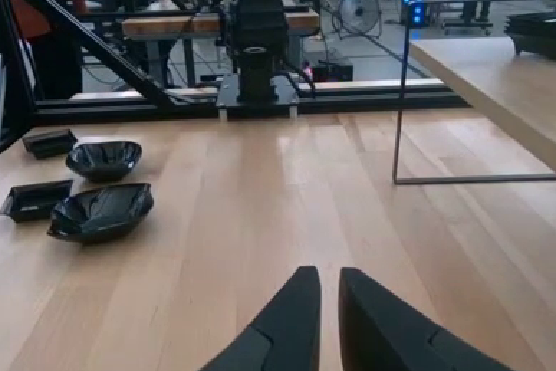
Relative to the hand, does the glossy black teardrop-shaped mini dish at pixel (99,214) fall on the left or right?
left
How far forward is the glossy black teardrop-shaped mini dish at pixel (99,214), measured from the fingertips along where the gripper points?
31.5 cm
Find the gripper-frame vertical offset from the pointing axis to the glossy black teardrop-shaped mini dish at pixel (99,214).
down by 9.1 cm
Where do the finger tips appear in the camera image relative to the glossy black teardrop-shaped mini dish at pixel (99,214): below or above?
below
